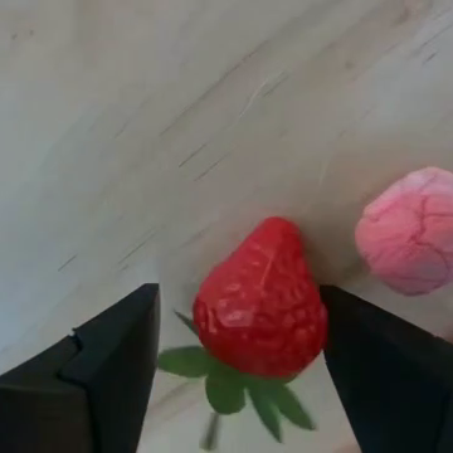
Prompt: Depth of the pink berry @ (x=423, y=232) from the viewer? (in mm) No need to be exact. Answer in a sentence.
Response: The depth is 88 mm.

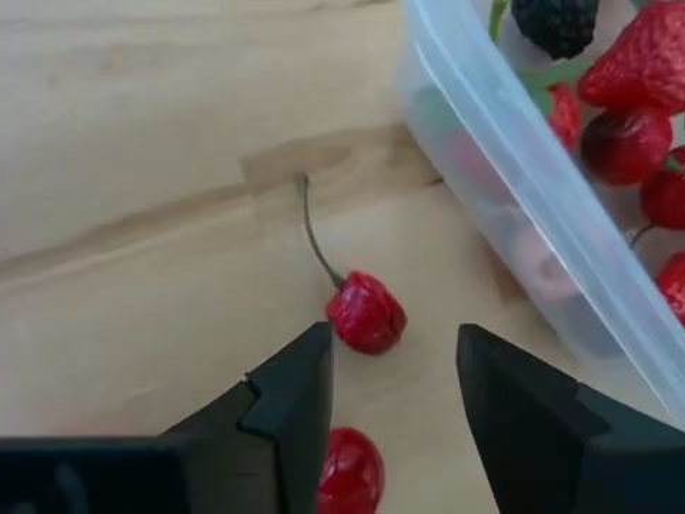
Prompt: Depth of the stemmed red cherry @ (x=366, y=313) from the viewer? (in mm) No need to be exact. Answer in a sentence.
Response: The depth is 130 mm.

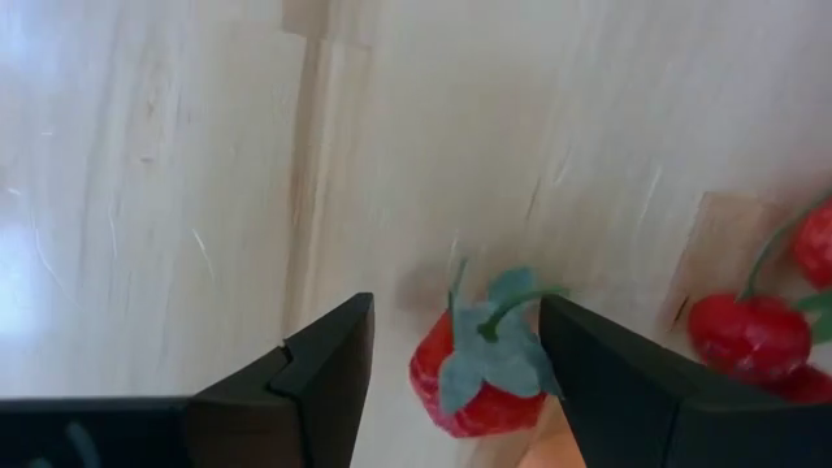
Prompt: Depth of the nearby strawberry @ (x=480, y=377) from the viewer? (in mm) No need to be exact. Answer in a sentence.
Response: The depth is 98 mm.

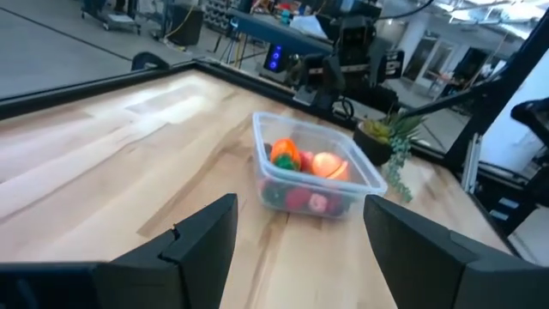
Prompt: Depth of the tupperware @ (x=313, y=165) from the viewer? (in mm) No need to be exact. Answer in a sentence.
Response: The depth is 384 mm.

